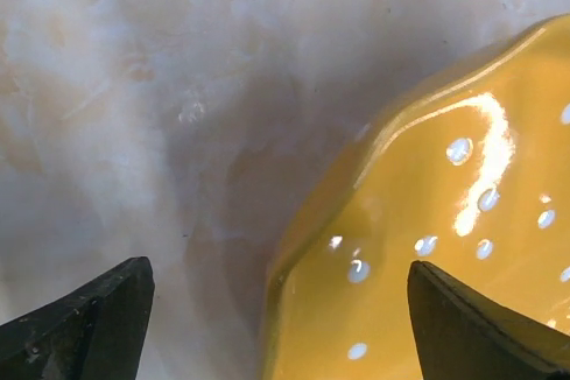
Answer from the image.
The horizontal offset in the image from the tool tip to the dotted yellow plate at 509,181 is 0.08 m right.
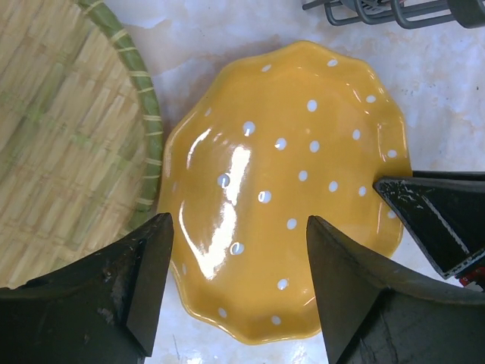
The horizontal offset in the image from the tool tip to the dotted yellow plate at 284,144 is 0.03 m right.
